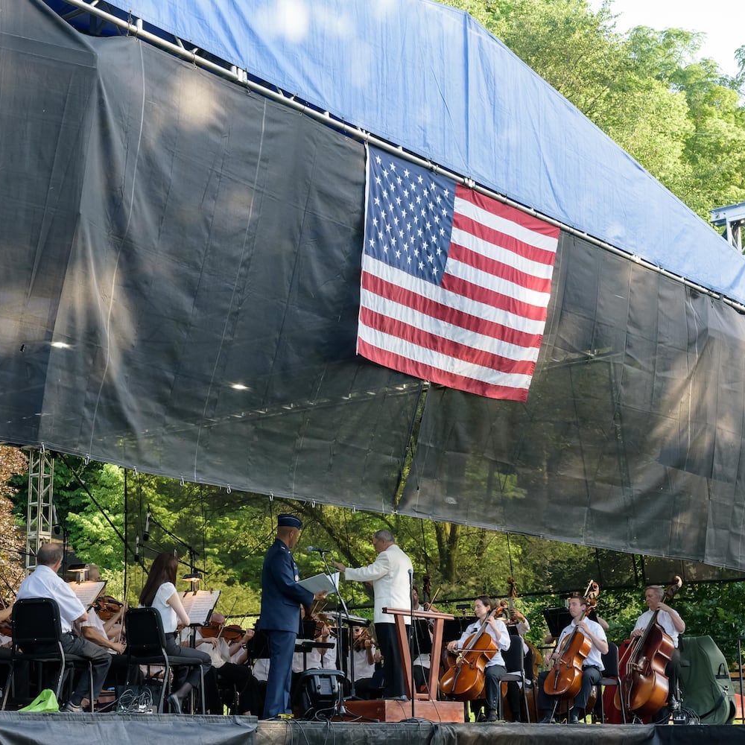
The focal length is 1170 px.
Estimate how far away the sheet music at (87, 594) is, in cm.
1055.5
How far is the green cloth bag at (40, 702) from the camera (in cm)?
806.2
